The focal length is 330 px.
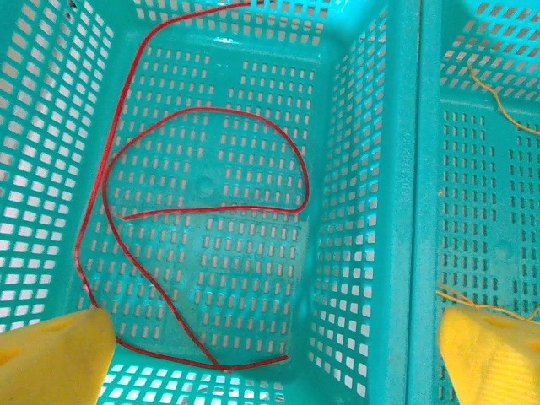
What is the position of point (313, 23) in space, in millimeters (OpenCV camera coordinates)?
(37, -154, 284)

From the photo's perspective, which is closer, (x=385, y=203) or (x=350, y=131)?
(x=385, y=203)

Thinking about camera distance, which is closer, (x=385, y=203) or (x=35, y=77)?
(x=385, y=203)

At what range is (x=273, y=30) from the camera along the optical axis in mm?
294

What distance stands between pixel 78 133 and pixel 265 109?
15.6 cm

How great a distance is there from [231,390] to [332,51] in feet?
0.947

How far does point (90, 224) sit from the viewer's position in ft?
0.880

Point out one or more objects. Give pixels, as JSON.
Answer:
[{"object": "red cable", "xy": [203, 109]}]

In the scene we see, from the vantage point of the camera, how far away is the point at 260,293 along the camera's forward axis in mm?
269

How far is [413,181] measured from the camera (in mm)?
188

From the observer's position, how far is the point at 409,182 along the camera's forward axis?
18.7 cm

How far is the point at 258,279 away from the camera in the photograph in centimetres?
27.1

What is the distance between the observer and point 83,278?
24.4cm

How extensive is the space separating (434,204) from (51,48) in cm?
27.3

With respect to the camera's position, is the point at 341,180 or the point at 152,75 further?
the point at 152,75

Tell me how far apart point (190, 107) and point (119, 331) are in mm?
193

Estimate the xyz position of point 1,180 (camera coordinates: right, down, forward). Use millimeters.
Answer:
(-167, -14, 203)

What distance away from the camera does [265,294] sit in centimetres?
27.0
